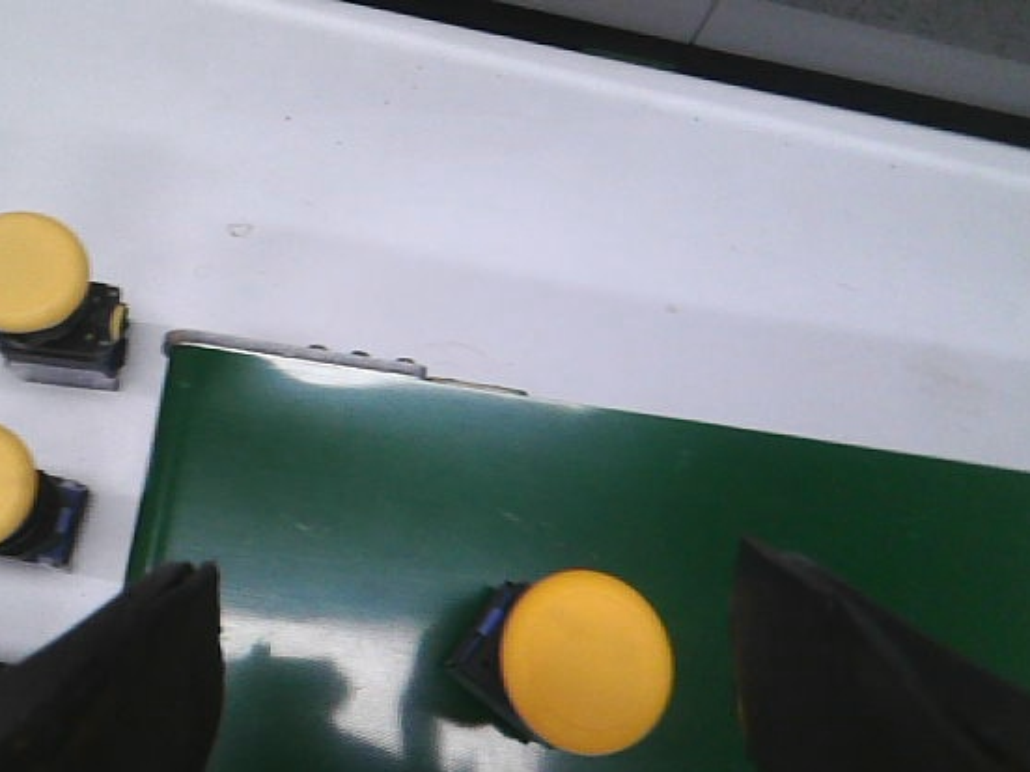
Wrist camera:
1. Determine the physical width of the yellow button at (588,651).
approximately 3.5 cm
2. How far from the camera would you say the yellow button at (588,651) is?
approximately 18.4 cm
